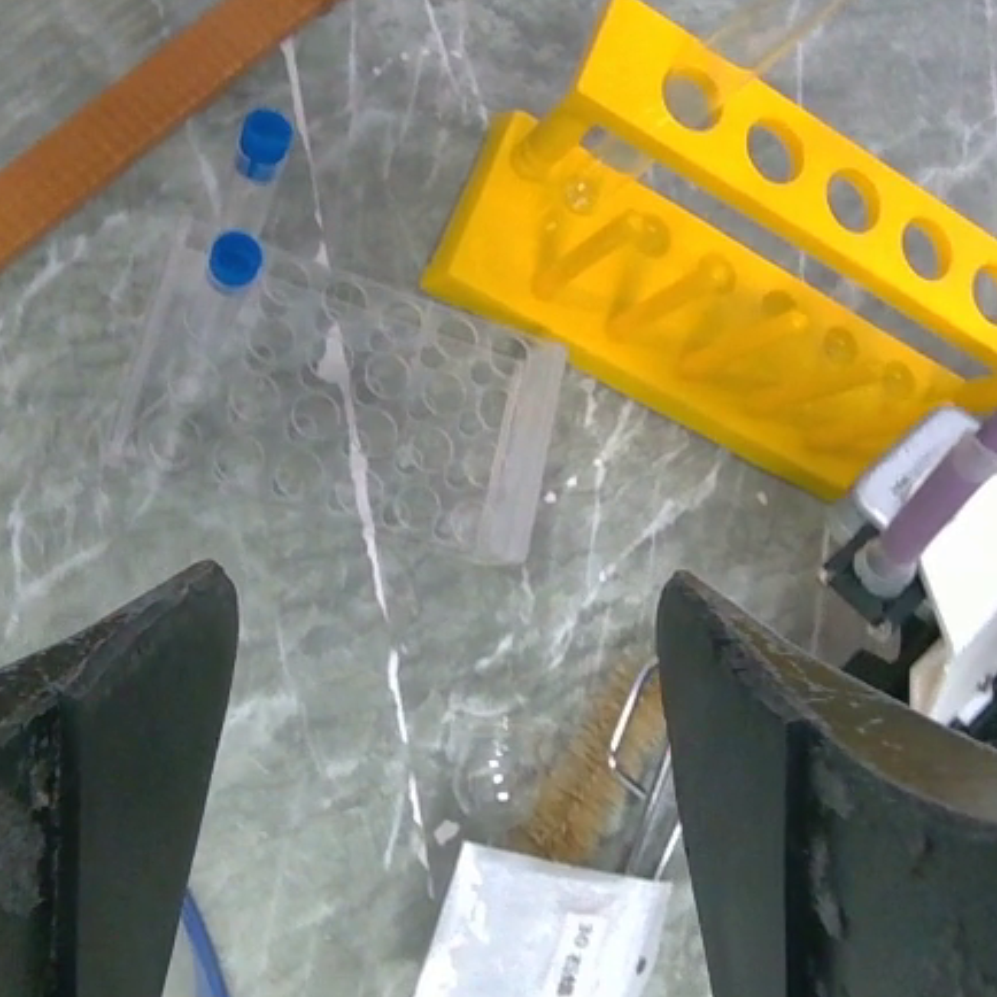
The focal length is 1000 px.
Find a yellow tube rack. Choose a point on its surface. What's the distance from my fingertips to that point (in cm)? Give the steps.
Where the fingertips would meet: pixel (443, 584), depth ≈ 14.9 cm
Yellow tube rack: pixel (577, 256), depth ≈ 32.6 cm
Forward = object depth − fingertip depth = 32.6 − 14.9 = 17.7 cm
Right of the fingertips ≈ 3.7 cm
Down from the fingertips ≈ -8.7 cm
Distance = √(forward² + right² + down²) = √(17.7² + 3.7² + (-8.7)²) = 20.1 cm
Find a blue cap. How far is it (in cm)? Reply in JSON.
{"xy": [267, 127], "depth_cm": 25.5}
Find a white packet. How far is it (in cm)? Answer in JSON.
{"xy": [550, 926], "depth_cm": 31.7}
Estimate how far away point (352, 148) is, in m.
0.354
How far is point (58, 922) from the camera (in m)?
0.088
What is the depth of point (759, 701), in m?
0.094
